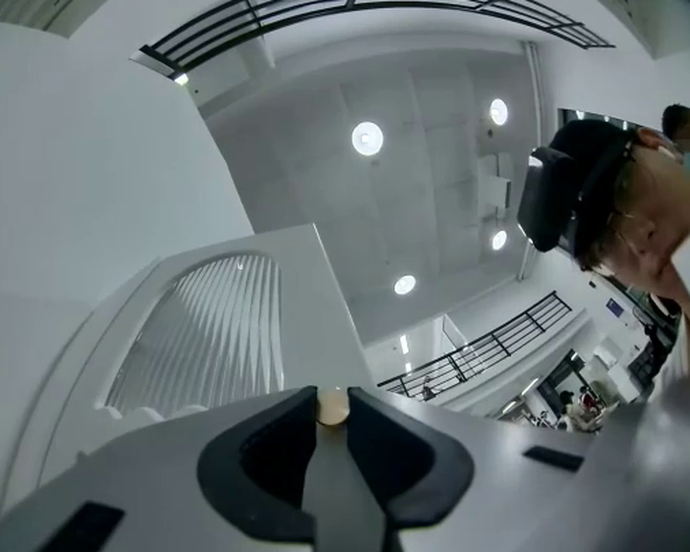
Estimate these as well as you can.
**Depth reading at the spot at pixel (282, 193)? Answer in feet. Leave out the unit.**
13.7

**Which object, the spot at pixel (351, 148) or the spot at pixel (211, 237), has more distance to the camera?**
spot at pixel (351, 148)

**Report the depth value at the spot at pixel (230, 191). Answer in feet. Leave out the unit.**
4.9

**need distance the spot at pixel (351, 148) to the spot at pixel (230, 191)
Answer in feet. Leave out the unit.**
10.9

